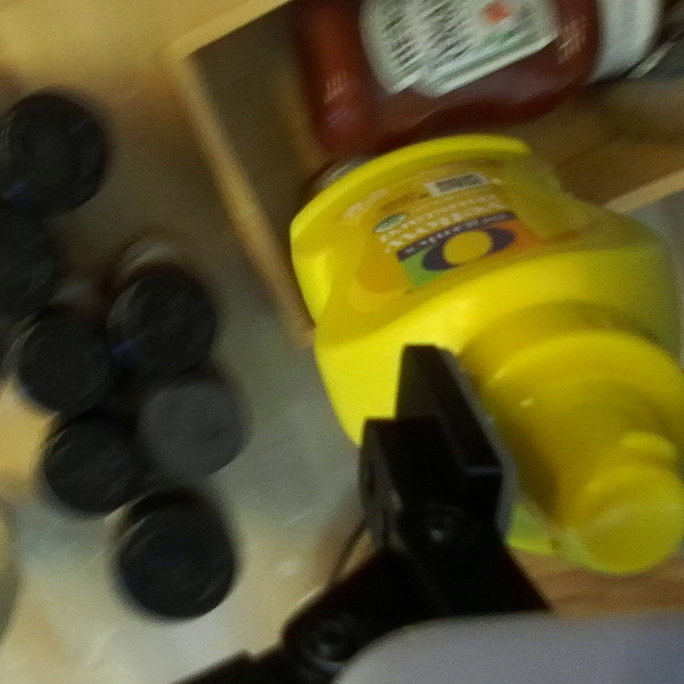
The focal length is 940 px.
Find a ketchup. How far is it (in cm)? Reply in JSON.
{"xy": [449, 50], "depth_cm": 39.6}
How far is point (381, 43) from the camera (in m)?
0.40
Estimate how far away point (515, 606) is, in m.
0.10
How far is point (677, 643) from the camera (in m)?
0.08
